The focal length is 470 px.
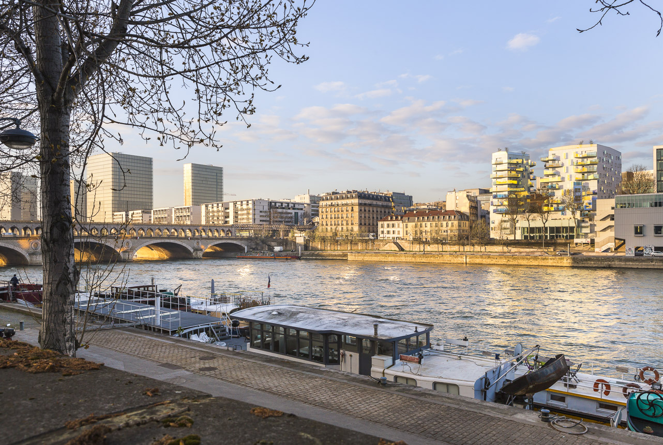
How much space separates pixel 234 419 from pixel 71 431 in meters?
1.30

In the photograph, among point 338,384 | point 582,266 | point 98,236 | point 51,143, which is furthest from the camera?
point 582,266

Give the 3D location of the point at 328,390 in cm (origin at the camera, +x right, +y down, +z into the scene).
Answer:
(-5, 319, 882)

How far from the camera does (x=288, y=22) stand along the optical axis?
6.40 m

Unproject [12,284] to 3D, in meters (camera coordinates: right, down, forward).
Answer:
(-21.12, 4.13, 30.88)

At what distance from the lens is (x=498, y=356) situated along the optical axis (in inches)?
615

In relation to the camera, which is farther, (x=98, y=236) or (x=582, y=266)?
(x=582, y=266)

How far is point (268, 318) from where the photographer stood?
16109 millimetres

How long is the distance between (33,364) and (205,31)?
4.56 metres

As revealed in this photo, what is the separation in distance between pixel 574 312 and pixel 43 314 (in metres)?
35.9

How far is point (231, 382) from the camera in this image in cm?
948

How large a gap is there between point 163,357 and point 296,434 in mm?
9094

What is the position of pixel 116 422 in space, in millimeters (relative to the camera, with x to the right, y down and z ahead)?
(-1765, 1642, 3828)

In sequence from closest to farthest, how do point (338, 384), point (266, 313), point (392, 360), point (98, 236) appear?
1. point (98, 236)
2. point (338, 384)
3. point (392, 360)
4. point (266, 313)

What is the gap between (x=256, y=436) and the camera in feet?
12.6

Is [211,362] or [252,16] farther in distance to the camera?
[211,362]

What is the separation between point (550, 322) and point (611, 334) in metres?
4.12

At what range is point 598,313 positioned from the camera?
3403 cm

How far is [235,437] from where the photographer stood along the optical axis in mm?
3811

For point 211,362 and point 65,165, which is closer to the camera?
point 65,165

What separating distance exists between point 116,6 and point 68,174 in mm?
2465

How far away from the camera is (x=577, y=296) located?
42500 millimetres

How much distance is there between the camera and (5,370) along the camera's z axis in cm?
502
